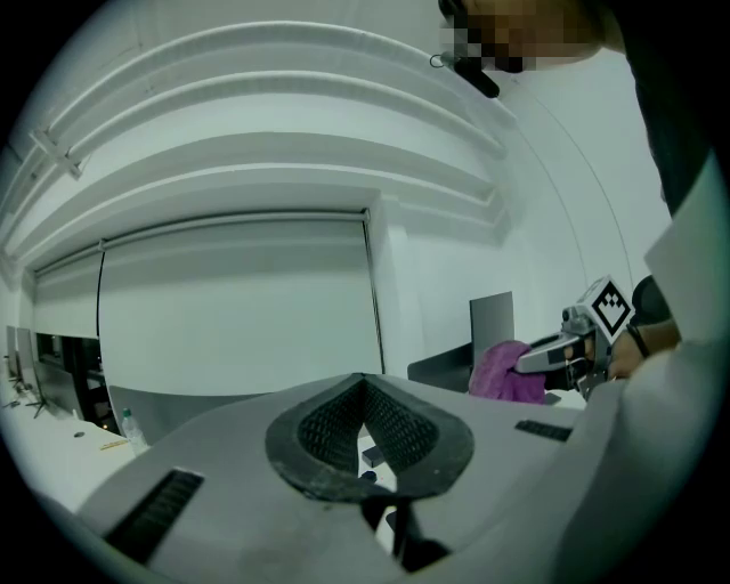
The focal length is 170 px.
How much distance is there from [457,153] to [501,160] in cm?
29.5

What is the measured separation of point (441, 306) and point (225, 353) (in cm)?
104.4

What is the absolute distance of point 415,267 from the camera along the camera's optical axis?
2.531 feet

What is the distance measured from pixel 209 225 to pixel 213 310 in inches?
17.24

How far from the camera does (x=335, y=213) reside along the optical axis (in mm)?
857

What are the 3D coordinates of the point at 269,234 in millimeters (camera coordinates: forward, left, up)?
(773, 461, 279)

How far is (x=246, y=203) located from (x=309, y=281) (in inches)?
19.54

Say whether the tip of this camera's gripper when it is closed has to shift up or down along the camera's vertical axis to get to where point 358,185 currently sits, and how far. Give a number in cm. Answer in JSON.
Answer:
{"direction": "up", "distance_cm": 54.2}

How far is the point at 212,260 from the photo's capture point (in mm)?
672

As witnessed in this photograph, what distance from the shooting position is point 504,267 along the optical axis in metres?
1.05

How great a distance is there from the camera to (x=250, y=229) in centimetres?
74.6

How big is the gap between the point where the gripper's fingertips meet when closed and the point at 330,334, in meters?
0.73

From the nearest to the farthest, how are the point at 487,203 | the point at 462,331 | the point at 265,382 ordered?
1. the point at 265,382
2. the point at 462,331
3. the point at 487,203

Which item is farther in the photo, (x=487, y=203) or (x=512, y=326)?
(x=487, y=203)

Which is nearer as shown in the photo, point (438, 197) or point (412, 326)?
point (412, 326)

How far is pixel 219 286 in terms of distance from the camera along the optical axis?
670 mm

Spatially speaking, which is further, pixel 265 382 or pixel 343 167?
pixel 343 167

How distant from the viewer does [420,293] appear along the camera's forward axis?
75.7 cm

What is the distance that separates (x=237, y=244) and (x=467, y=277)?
1.22 meters

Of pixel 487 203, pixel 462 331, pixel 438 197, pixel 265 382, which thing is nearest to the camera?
pixel 265 382

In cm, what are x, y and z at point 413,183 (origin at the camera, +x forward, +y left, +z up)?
(85.5, -28.6, 60.5)

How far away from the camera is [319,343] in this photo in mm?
779

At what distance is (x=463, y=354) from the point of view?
69.6cm

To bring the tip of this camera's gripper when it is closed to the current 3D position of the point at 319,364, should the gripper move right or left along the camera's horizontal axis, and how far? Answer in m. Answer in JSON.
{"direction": "left", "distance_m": 0.210}

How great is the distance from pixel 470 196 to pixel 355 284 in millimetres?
1053

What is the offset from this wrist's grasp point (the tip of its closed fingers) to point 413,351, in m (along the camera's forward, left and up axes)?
(0.574, -0.206, -0.207)

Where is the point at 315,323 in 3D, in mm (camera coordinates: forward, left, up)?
(786, 222, -156)
